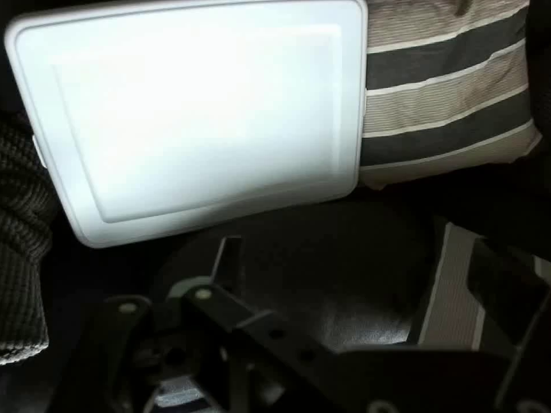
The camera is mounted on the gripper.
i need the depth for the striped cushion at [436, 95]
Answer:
81.8 centimeters.
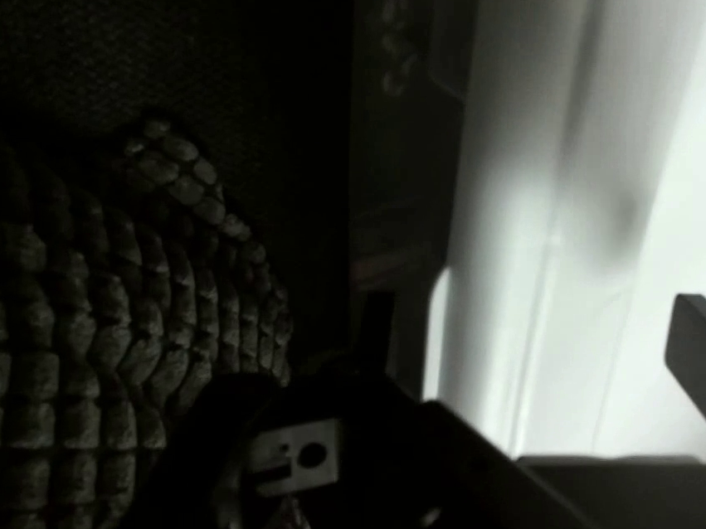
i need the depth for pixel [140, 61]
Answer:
21.1 centimeters.
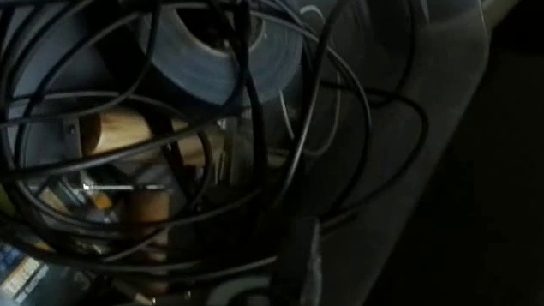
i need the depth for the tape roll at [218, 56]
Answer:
45.1 centimeters.
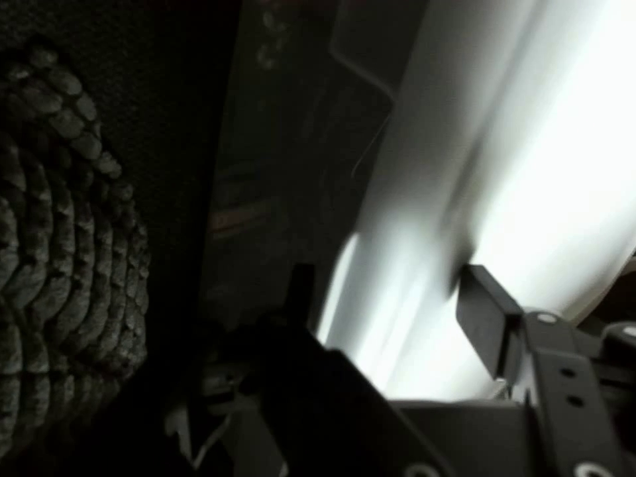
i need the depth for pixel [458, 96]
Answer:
11.9 centimeters.
